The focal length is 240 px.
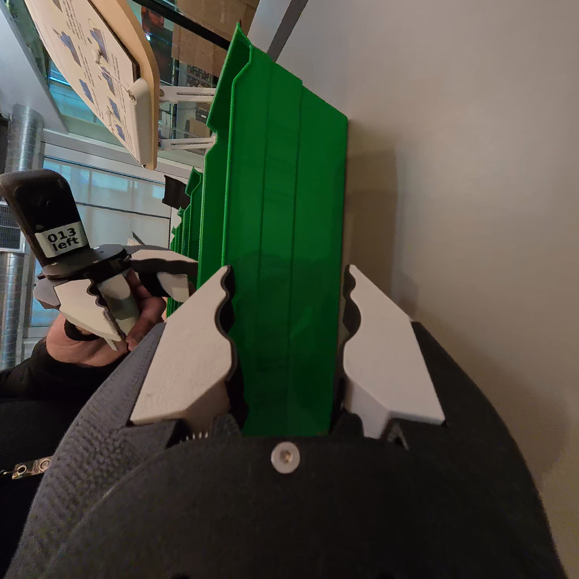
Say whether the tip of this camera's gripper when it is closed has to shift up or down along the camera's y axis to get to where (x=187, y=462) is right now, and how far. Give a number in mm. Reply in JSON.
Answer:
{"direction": "down", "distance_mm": 49}

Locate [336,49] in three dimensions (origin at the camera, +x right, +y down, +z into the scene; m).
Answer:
(0.044, -0.226, 0.229)

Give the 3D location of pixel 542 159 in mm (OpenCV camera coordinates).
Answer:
(104, -54, 100)

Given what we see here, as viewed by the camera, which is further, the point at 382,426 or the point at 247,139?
the point at 247,139

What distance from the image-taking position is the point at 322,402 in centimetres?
18.7

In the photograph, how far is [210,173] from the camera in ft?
0.782

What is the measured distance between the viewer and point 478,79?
4.84 inches

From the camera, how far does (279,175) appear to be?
0.542 ft

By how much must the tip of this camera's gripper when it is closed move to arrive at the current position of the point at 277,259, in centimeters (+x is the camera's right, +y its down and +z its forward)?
(-0.9, -0.6, 1.2)

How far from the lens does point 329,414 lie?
191mm

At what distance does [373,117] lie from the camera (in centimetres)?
18.4

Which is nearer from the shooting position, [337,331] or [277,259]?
[277,259]

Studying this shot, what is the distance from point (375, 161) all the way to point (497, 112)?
74 millimetres

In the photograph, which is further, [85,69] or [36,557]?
[85,69]

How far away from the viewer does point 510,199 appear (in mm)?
108

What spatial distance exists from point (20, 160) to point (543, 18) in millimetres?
5565

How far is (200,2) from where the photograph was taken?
2.506 m

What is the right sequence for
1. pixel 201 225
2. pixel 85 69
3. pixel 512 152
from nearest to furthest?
pixel 512 152 → pixel 201 225 → pixel 85 69

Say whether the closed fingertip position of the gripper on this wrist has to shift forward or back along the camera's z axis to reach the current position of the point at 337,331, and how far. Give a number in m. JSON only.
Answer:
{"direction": "forward", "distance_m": 0.045}

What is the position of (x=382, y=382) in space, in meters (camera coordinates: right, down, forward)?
(0.026, 0.026, 0.069)

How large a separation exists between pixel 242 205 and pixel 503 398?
164 mm

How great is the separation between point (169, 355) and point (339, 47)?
29.8 centimetres

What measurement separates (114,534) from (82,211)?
6.066m

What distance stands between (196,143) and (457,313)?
0.591 metres

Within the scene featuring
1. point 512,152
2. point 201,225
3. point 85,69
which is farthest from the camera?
point 85,69

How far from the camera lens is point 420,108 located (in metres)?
0.150

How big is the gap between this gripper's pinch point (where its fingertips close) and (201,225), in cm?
12.8
